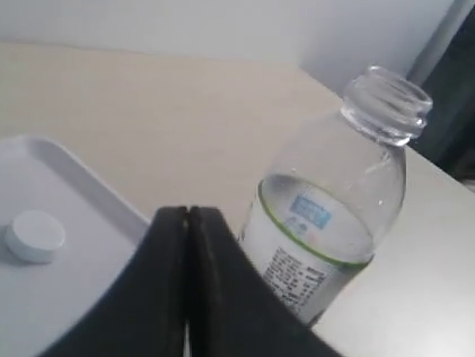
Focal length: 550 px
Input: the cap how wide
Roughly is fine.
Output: Close to 4 cm.
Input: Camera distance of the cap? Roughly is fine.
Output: It's roughly 38 cm from the lens.
